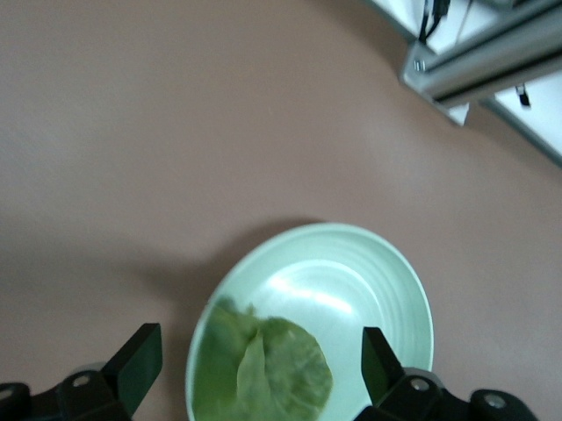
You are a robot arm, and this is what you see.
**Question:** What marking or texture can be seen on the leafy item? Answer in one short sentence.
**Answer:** It has visible veins, including a paler central rib.

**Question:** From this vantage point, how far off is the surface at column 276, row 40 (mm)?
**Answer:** Approximately 257 mm

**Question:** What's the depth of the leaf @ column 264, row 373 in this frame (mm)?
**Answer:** Approximately 232 mm

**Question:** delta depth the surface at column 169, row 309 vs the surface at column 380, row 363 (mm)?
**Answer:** Approximately 105 mm

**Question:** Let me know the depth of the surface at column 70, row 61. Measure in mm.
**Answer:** Approximately 206 mm

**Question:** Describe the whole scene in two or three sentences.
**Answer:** A pale green plate holding a leafy green item sits on a plain pinkish-brown surface. Two black gripper fingers reach in from the bottom of the view, one on each side. In the top right corner there is part of a metal frame with some dark cables near it.

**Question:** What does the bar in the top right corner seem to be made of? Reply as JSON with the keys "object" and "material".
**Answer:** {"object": "bar", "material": "metal"}

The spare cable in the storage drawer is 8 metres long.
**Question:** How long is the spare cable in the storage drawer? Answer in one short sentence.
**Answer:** The spare cable is 8 metres long.

